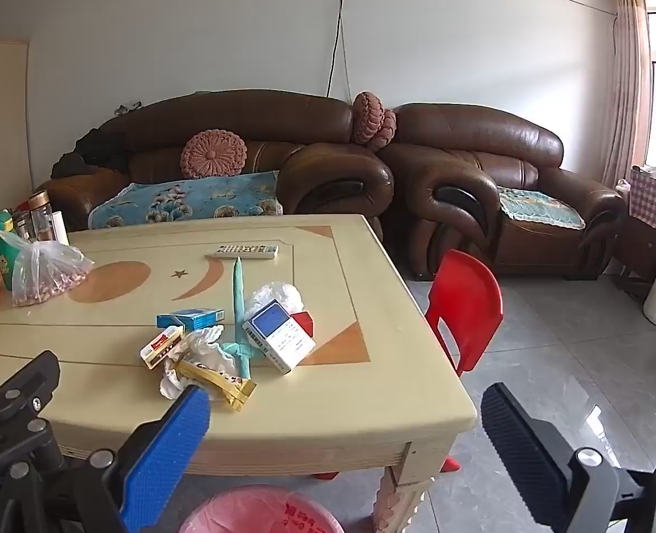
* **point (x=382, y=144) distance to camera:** 1.948 m
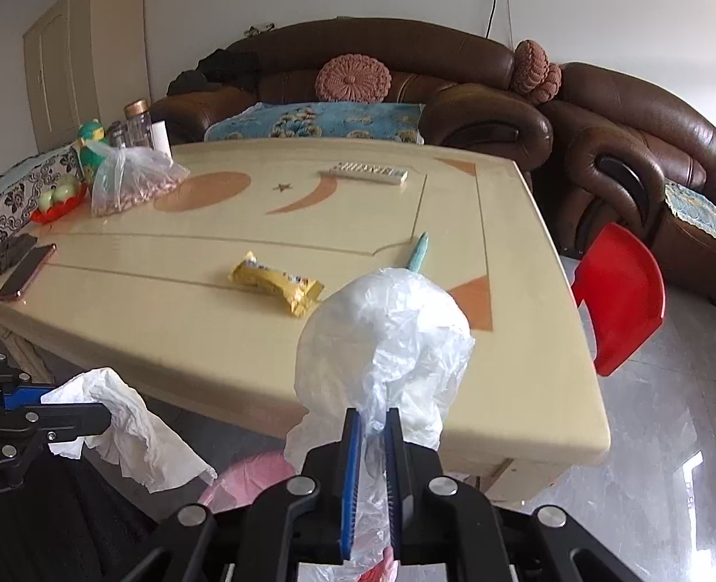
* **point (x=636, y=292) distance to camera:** 0.428 m
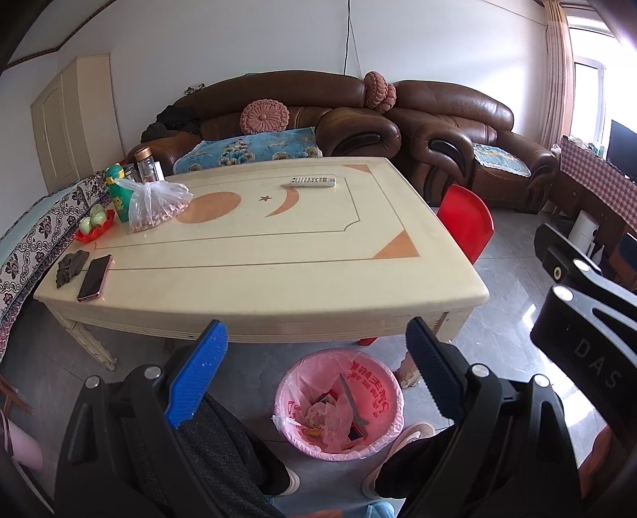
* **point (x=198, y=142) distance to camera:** 1.622 m
